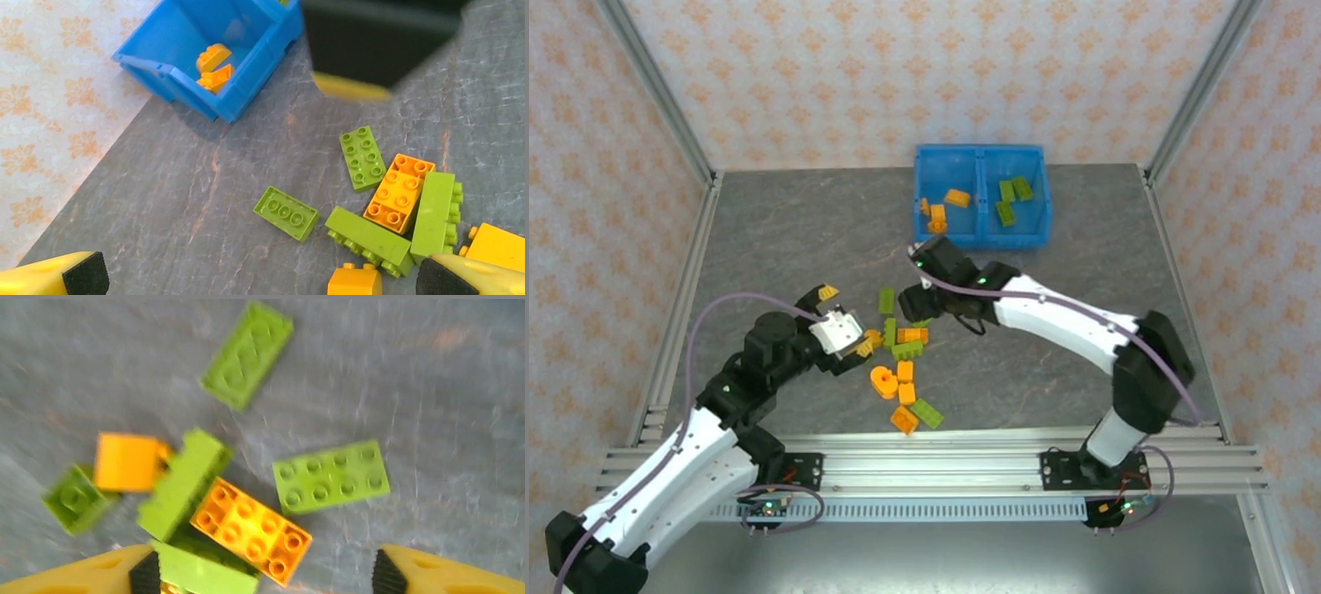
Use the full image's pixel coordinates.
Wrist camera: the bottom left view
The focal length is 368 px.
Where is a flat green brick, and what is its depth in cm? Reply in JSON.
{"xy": [331, 476], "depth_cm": 21.4}
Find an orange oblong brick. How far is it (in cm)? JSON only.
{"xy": [250, 530], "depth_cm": 20.7}
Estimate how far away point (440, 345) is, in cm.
22.5
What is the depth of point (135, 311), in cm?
26.1
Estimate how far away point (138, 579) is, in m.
0.08
